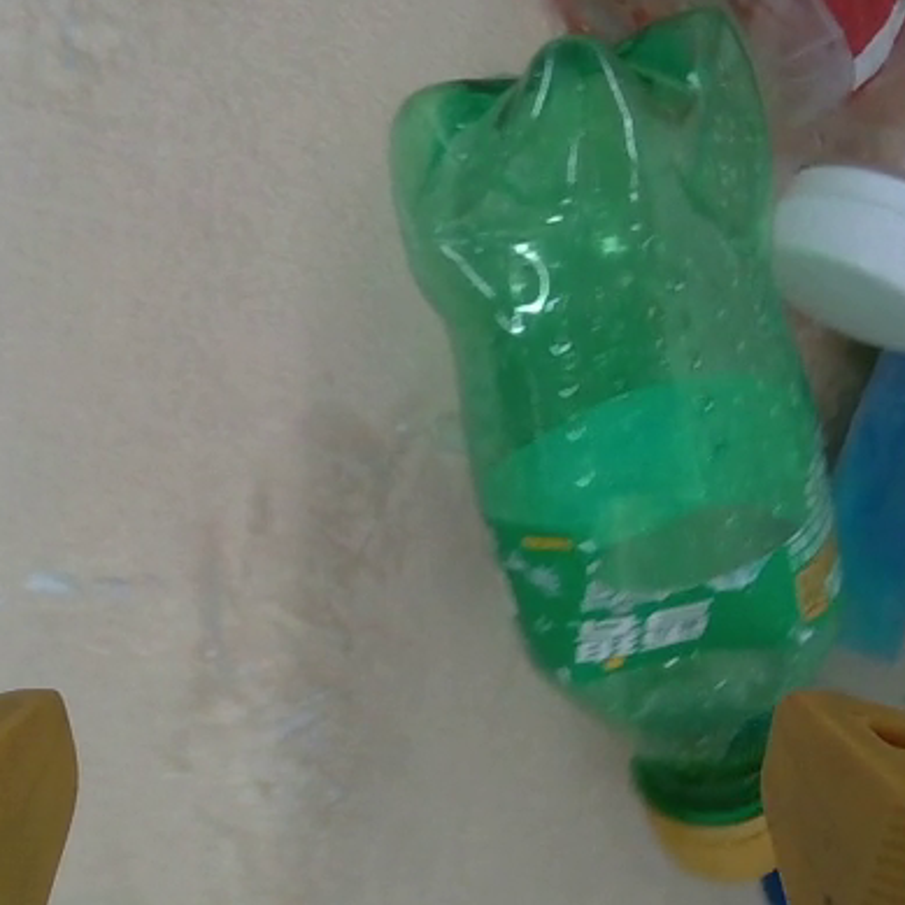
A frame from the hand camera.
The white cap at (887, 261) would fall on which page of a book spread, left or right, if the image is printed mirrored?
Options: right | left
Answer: left
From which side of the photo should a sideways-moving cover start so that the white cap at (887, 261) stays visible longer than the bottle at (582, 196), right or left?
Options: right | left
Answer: left
